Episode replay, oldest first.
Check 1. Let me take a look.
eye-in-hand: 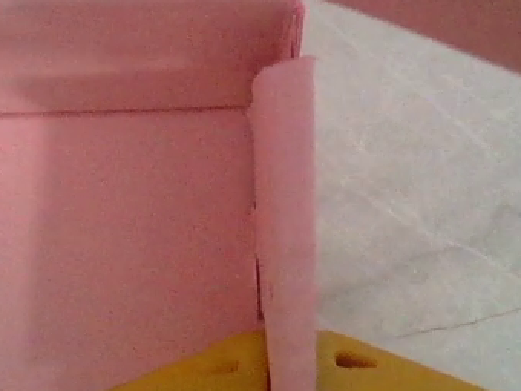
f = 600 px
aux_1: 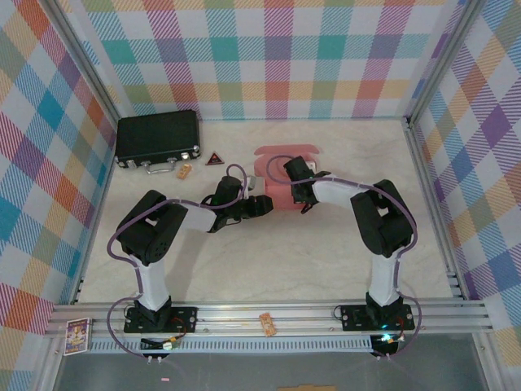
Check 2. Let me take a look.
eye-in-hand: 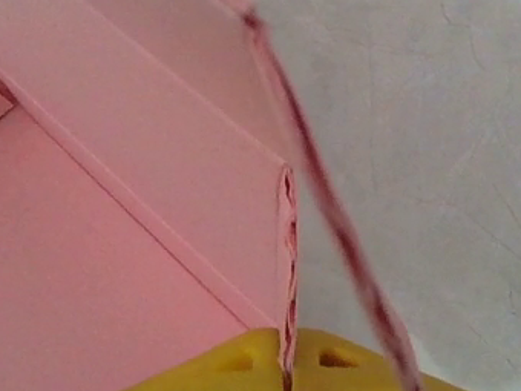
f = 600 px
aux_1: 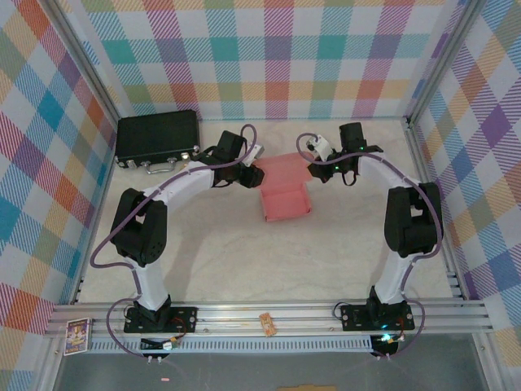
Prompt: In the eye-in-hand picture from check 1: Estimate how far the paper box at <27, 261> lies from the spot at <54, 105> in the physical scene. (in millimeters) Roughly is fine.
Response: About 29 mm apart.

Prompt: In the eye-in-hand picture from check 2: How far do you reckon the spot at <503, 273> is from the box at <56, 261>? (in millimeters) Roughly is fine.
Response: Just about 154 mm.

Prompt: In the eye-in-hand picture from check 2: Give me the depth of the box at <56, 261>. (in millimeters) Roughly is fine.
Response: Roughly 219 mm.

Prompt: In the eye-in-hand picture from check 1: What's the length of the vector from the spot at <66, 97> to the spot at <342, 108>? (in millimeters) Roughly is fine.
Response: Straight line: 49 mm.

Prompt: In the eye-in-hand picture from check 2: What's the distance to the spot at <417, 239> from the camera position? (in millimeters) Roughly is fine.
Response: Somewhere near 206 mm.

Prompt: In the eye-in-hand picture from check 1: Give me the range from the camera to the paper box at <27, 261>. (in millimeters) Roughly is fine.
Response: Depth: 112 mm.

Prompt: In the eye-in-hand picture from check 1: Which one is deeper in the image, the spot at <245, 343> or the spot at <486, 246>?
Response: The spot at <486, 246>, I'd say.

